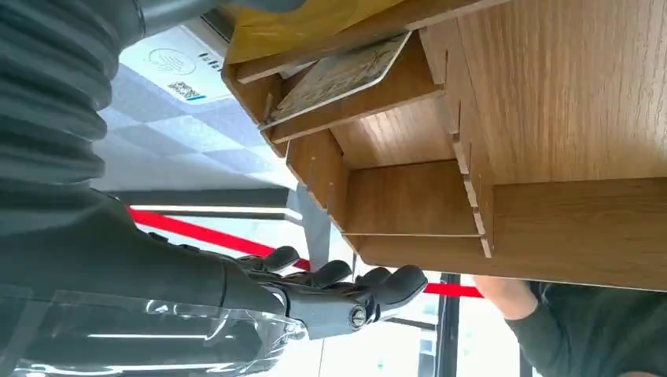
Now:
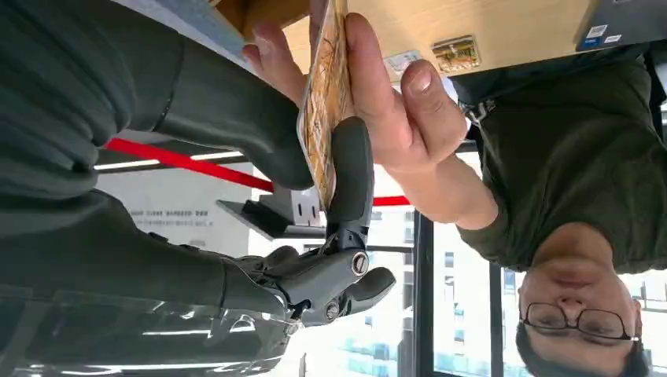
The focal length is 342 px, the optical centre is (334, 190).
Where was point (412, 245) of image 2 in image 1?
[436, 322]
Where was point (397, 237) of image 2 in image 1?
[420, 312]
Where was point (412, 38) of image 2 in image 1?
hidden
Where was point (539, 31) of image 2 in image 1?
hidden
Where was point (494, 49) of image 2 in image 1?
hidden
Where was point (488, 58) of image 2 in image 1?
hidden
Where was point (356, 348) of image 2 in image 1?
out of view
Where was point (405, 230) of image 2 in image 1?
[429, 305]
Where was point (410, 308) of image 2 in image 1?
out of view
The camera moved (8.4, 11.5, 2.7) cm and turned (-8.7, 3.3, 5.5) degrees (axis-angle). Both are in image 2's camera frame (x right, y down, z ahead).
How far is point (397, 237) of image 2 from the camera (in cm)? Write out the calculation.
Same point in image 1: (420, 312)
Lens distortion: small
Corrected for the turn = (420, 312) rotated by (8.7, -3.3, -5.5) degrees = (405, 248)
Shift in y = 248 - 237 = 11 px
Pixels from centre = 248 - 190 = 58 px
Depth = (focal length * move down - pixels from centre * move ahead) / shift = (342 * 11.5 - 58 * 2.7) / 11 = (3933 - 156.6) / 11 = 3776.4 / 11 = 343.3 cm
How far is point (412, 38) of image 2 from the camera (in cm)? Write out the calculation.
Same point in image 1: hidden, so can't triangulate
Depth ~ 46.3 cm
